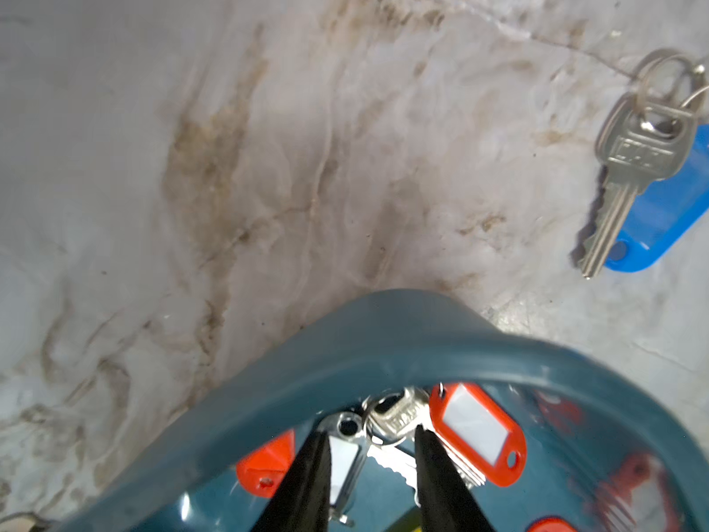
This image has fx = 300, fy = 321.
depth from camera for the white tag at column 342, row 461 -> 11.1 centimetres
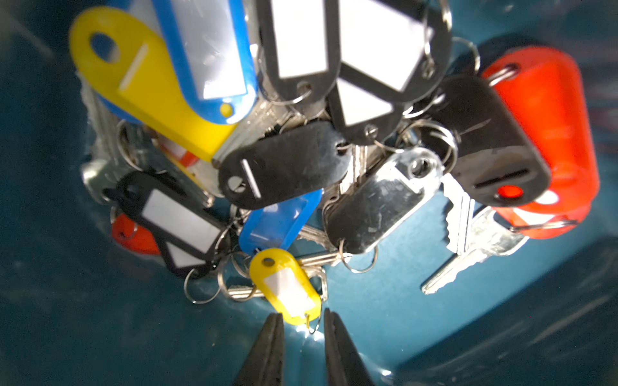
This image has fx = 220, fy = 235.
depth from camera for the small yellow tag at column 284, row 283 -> 10.1 centimetres
